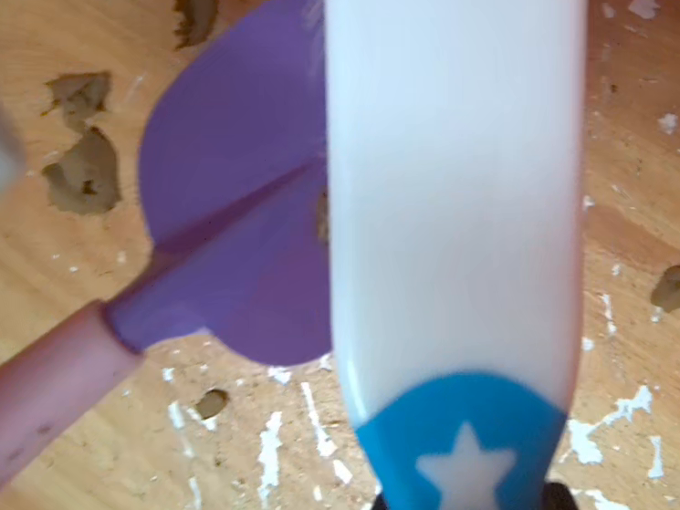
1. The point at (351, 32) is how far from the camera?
I'd estimate 0.066 metres.
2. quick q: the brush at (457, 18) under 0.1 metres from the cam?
Yes.
